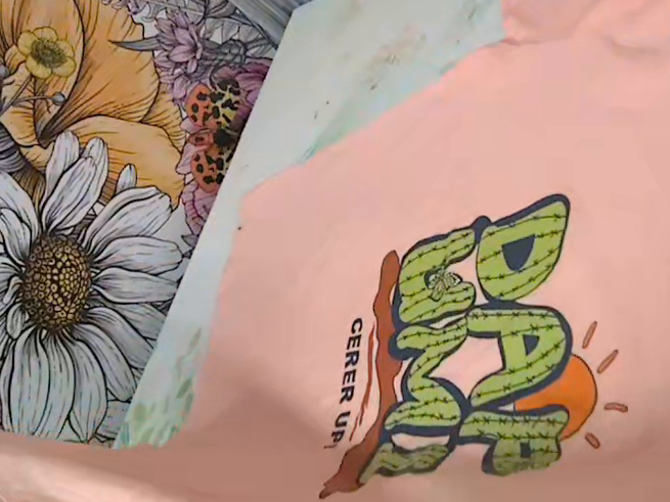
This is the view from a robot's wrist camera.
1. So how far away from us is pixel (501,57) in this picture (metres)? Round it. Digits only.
0.56
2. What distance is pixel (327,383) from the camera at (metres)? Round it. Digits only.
0.56
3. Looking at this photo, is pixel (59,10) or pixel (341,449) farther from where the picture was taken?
pixel (59,10)
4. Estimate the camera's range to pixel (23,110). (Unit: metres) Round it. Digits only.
0.81
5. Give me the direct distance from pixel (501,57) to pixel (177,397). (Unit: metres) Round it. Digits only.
0.47
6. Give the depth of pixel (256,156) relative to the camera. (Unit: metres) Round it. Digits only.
0.86
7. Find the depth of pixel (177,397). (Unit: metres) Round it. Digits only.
0.75
